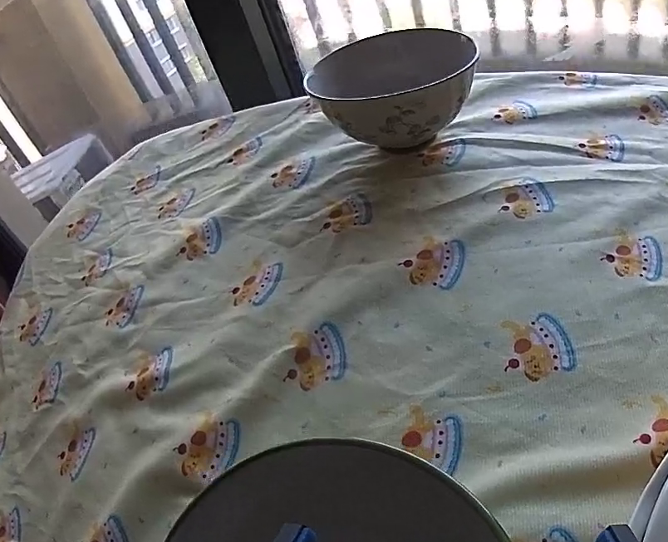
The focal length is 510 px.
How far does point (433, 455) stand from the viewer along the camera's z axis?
0.717 ft

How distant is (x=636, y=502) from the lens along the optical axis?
169 millimetres

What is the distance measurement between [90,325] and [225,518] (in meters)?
0.28

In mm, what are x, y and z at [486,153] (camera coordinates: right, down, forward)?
(105, -89, 357)

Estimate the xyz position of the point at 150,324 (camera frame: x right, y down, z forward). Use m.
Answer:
(-0.130, 0.031, 0.345)

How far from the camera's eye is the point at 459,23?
1900mm

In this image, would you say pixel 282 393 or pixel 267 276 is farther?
pixel 267 276

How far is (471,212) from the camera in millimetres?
316

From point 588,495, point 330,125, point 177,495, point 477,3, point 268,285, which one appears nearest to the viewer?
point 588,495

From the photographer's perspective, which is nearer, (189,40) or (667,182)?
(667,182)

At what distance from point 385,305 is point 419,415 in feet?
0.23

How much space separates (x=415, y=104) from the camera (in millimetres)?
319

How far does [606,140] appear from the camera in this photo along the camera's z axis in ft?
1.10

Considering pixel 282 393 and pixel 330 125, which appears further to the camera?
pixel 330 125

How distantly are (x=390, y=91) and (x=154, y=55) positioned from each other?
7.564 ft

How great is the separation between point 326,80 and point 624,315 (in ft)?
0.92

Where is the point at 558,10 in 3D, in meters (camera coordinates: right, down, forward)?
(0.788, -1.097, 1.721)

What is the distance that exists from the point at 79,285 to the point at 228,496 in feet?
1.10

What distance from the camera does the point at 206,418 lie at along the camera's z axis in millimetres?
270

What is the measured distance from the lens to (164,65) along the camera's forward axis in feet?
7.60

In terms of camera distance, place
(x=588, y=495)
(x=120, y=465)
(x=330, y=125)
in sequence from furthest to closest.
(x=330, y=125) > (x=120, y=465) > (x=588, y=495)

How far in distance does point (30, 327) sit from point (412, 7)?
1944mm

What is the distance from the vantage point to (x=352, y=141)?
0.42 metres
